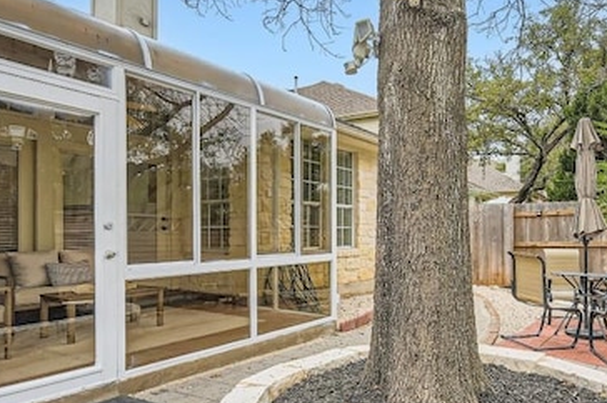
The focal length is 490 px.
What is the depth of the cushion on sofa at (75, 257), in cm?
375.5
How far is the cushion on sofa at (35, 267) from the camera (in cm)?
367.2
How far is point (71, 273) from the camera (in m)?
3.799
